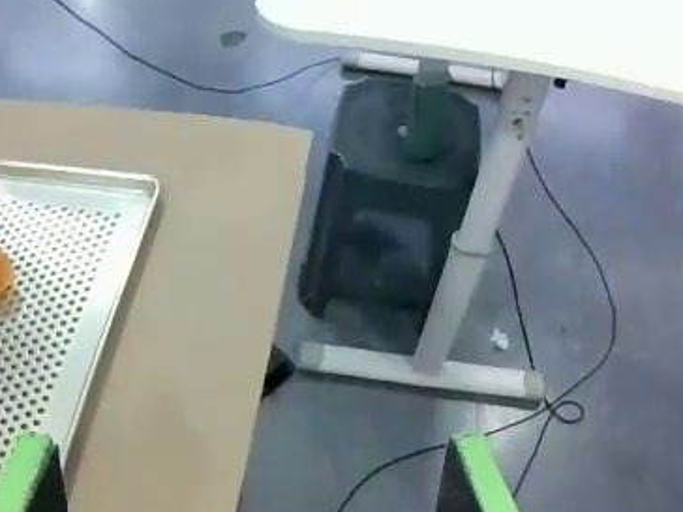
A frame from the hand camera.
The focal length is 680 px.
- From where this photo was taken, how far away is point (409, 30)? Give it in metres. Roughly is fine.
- About 0.6 m
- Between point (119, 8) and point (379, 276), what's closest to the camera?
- Point (379, 276)
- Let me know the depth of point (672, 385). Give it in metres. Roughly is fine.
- About 1.4 m
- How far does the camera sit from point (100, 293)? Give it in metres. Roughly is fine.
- About 0.4 m
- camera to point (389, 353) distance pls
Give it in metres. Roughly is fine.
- About 1.4 m
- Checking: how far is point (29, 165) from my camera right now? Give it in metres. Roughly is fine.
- About 0.5 m
